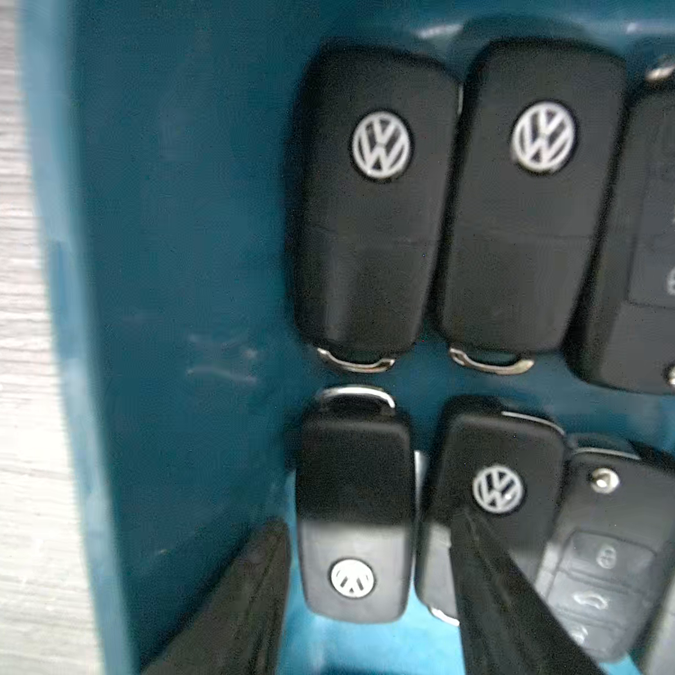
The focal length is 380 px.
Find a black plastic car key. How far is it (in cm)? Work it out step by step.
Location: (352, 509)
Opposite edges: (296, 506), (416, 506)
Apparent size = 416 - 296 = 120 px
Actual size ≈ 3.4 cm
Distance from the camera = focal length · actual size / apparent size = 380 · 3.4 / 120 = 10.8 cm
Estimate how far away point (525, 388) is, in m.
0.112
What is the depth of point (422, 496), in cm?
11.1
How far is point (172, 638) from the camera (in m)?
0.063
